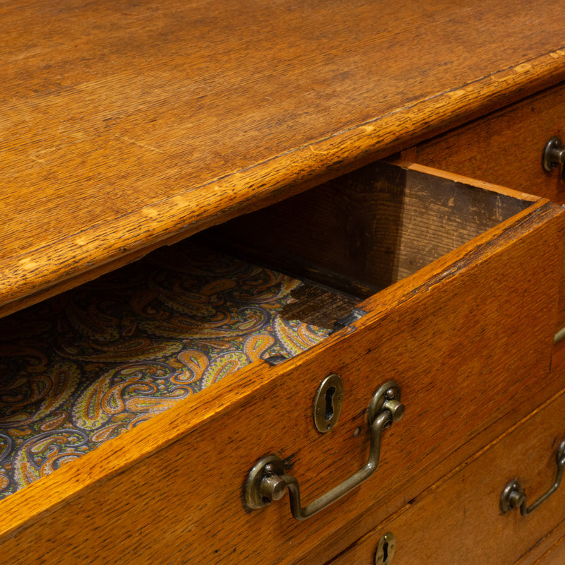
Give me the width of the brass hardware at pixel (275, 465), please. No need to be exact. Answer: 104mm.
Length of the brass keyhole escutcheon at pixel (328, 403) (longest side)? No need to be exact. Answer: 34mm.
Tell me the distance from the viewpoint to the brass hardware at pixel (275, 465). No need to be exact. Answer: 685mm.
